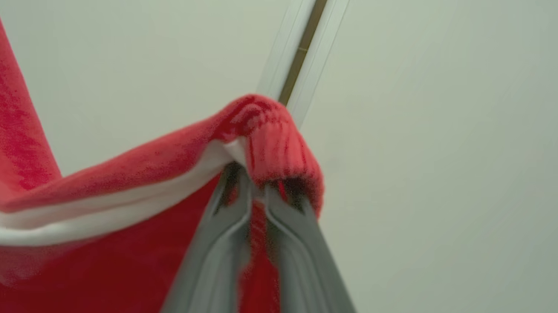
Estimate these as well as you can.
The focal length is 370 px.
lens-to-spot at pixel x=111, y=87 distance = 0.596 meters
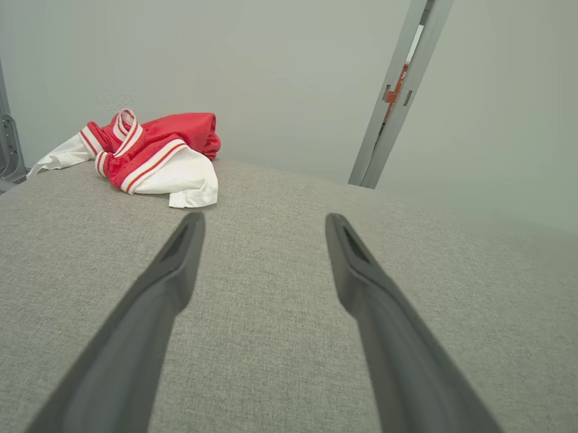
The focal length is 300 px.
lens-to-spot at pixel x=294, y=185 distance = 0.447 meters
